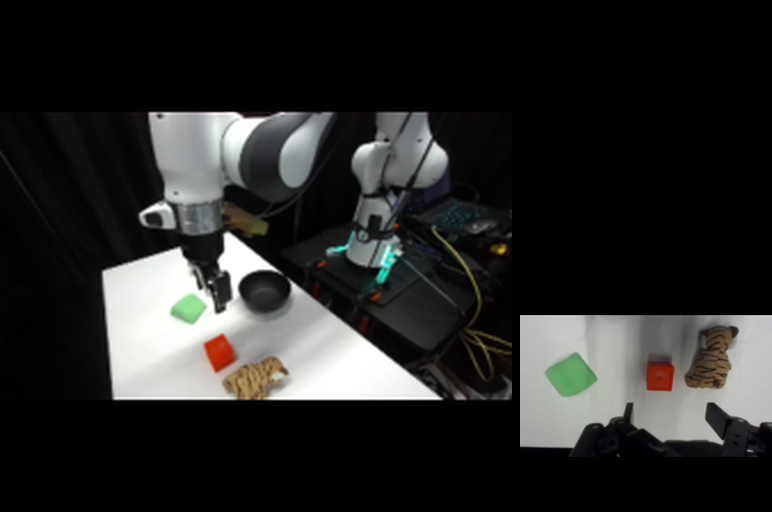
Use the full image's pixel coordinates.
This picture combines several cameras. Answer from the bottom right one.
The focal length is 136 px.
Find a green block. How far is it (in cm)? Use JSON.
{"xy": [571, 375], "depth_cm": 31.3}
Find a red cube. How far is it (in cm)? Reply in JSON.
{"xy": [660, 375], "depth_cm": 29.2}
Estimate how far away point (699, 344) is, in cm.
32.0
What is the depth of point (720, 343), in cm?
26.8
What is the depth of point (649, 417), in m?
0.391
